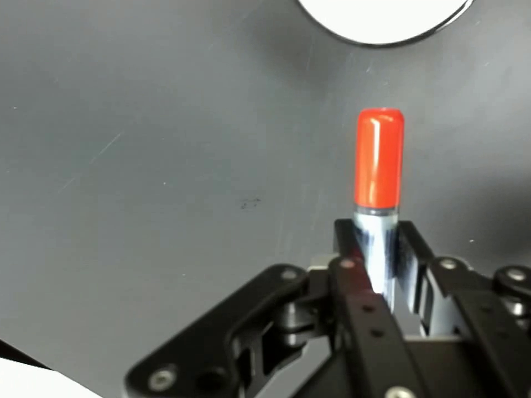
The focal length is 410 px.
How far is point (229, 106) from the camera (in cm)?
30.9
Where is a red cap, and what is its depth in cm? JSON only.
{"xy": [381, 122], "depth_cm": 14.9}
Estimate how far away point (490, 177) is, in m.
0.32
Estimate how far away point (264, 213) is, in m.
0.36
